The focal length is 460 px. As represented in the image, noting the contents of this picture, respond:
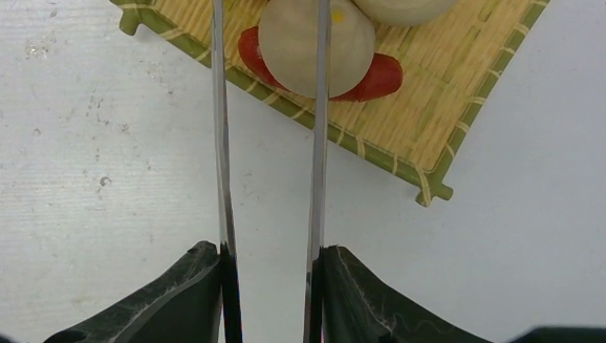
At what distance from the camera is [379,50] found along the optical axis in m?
0.279

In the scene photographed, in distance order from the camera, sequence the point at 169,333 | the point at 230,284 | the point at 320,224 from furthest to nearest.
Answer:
the point at 320,224 → the point at 230,284 → the point at 169,333

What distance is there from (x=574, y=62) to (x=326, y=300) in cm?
28.4

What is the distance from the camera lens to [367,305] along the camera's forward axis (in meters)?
0.088

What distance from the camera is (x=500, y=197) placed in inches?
12.97

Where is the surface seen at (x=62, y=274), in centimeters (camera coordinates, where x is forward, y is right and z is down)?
(27.5, -15.1, 6.5)

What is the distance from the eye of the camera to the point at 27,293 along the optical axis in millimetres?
273

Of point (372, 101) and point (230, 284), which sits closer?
point (230, 284)

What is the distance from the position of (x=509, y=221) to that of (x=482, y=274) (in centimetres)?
4.3

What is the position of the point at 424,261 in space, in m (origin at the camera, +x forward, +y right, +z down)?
(0.329, 0.087, 0.065)

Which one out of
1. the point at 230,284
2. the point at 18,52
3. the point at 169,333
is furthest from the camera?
the point at 18,52

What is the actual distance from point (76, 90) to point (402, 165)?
0.197 metres

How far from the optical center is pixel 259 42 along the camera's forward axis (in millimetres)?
224

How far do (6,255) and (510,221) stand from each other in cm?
33.9

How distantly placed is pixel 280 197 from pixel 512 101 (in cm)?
16.8

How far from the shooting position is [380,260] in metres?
0.321

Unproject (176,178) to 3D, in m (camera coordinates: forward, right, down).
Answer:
(0.277, -0.078, 0.005)

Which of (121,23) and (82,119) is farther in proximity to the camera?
(82,119)

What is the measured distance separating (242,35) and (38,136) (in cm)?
13.1

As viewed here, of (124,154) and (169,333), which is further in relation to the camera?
(124,154)

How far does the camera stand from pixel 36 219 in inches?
10.40

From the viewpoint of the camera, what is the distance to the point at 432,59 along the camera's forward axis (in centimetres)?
28.7

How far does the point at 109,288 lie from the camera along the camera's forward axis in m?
0.284
